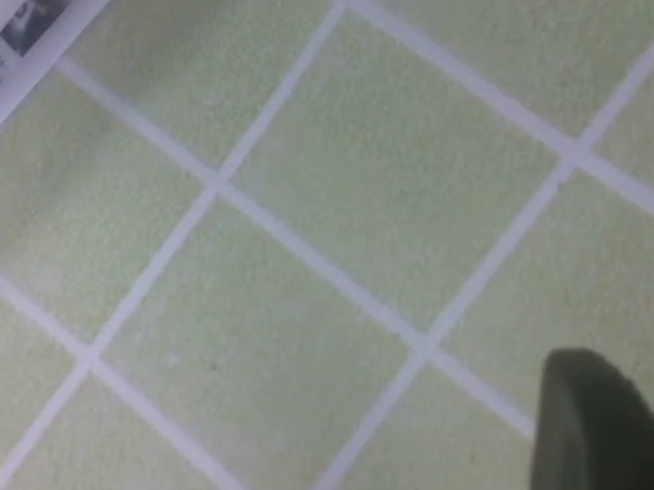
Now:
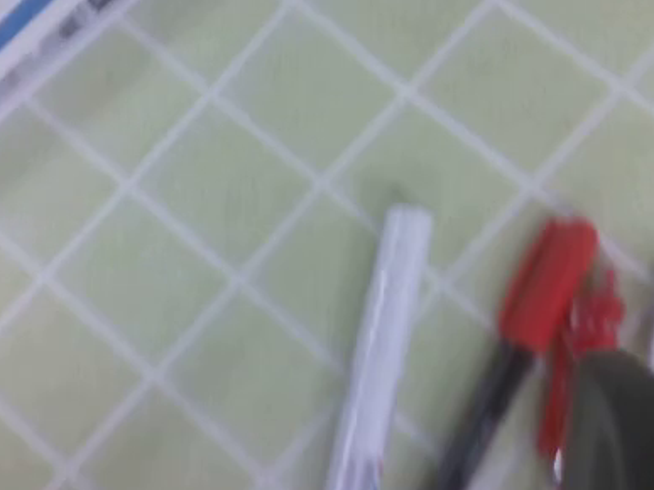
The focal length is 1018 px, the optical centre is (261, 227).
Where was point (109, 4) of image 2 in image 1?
[39, 41]
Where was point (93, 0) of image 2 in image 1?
[12, 37]
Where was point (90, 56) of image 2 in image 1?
[17, 131]
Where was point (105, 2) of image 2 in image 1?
[33, 38]
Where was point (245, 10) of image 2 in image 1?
[267, 28]
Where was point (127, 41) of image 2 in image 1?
[74, 100]
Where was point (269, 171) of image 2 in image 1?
[328, 316]
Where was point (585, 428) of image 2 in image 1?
on the gripper
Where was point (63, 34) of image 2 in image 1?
out of view
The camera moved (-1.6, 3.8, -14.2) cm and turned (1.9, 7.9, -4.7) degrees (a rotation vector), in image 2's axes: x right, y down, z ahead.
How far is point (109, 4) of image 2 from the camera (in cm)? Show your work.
In image 1: (39, 41)
Lens distortion: small
Without the rotation = (39, 41) rotated by (-1.9, -7.9, 4.7) degrees = (-96, 45)
Parallax in x = -96 − 109 = -205 px
Pixels from centre = -96 − 261 = -357 px
Depth = (focal length × move right − pixels from centre × move ahead) ÷ parallax = (1018 × (-1.6) − (-357) × (-14.2)) ÷ (-205) = (-1628.8 − 5069.4) ÷ (-205) = -6698.2 ÷ (-205) = 32.7 cm
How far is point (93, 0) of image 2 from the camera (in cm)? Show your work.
In image 1: (12, 37)
Lens distortion: small
Without the rotation = (12, 37) rotated by (-1.9, -7.9, 4.7) degrees = (-125, 38)
Parallax in x = -125 − 93 = -218 px
Pixels from centre = -125 − 261 = -386 px
Depth = (focal length × move right − pixels from centre × move ahead) ÷ parallax = (1018 × (-1.6) − (-386) × (-14.2)) ÷ (-218) = (-1628.8 − 5481.2) ÷ (-218) = -7110 ÷ (-218) = 32.6 cm
